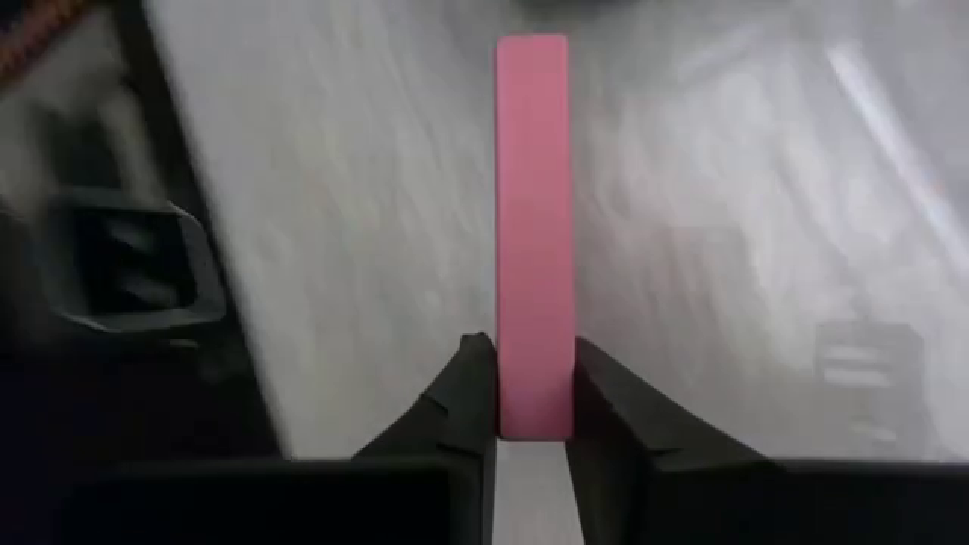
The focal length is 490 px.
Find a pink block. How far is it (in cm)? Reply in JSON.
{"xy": [536, 274], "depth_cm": 8.9}
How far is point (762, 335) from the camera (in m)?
0.122
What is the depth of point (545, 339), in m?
0.087
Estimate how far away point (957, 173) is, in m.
0.109
